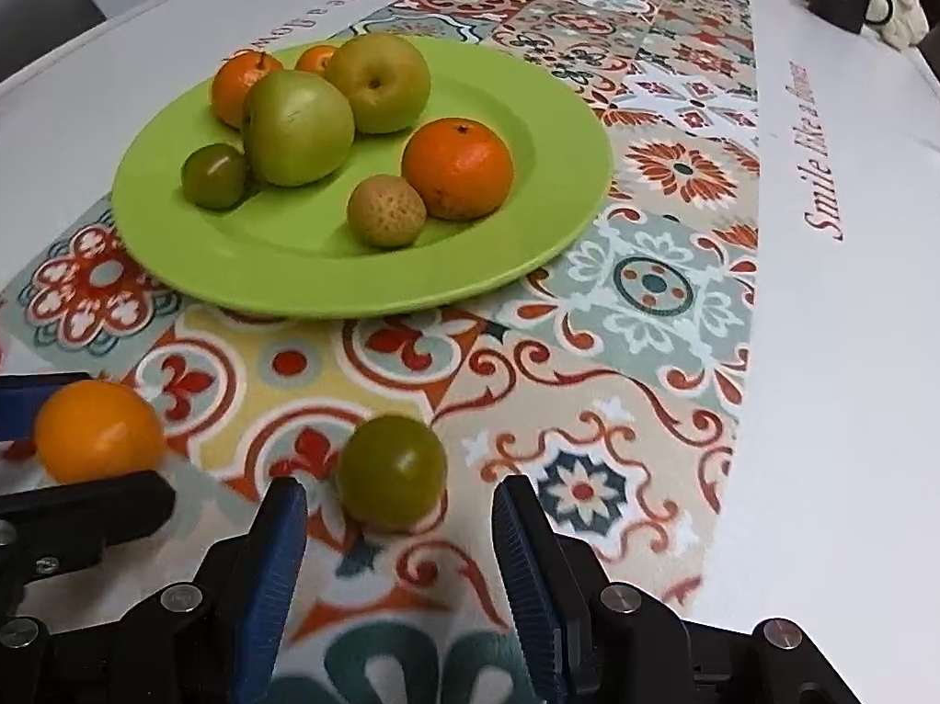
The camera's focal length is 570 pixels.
**Does moving the green plate at (x=286, y=251) to the image centre require increasing its x-coordinate?**
yes

**If the arm drove the camera straight at either of the green fruit at (x=393, y=462) or the orange at (x=454, y=160) at the same speed, which would leave more time to stop before impact?**
the orange

